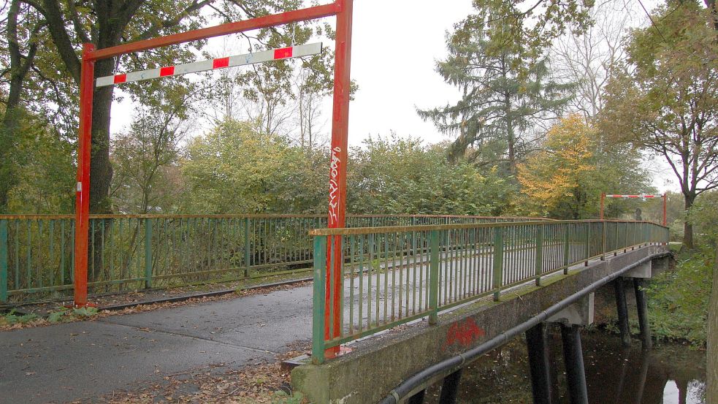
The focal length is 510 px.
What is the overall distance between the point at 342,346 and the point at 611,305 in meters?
20.4

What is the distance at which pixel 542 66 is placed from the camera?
35.2m

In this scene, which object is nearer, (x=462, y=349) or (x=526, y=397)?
(x=462, y=349)

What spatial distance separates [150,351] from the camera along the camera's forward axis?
16.7 ft

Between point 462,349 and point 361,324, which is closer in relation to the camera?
point 361,324

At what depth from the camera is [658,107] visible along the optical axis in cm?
1102

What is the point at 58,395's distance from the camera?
387 centimetres

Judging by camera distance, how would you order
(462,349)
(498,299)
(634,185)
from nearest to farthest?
(462,349) → (498,299) → (634,185)

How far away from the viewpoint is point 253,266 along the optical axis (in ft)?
32.2

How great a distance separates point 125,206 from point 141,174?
1.62 meters

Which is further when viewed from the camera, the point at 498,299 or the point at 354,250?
the point at 498,299

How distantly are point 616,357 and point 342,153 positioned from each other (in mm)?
17155

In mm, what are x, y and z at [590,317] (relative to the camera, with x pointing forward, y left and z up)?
(10625, -4780, -2383)

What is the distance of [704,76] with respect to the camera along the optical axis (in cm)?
1229

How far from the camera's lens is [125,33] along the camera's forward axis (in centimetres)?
1230

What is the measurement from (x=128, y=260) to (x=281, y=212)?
1027 cm

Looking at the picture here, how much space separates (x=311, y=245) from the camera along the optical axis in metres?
11.3

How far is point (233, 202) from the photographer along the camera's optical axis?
16.7m

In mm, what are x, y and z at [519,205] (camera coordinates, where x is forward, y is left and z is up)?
(28438, -8879, -202)

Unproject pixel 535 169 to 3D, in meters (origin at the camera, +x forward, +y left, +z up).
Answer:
(29.56, -10.15, 1.89)

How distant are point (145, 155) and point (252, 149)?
554 cm

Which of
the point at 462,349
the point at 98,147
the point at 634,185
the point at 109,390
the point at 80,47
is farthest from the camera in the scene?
the point at 634,185

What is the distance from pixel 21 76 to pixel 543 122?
1294 inches
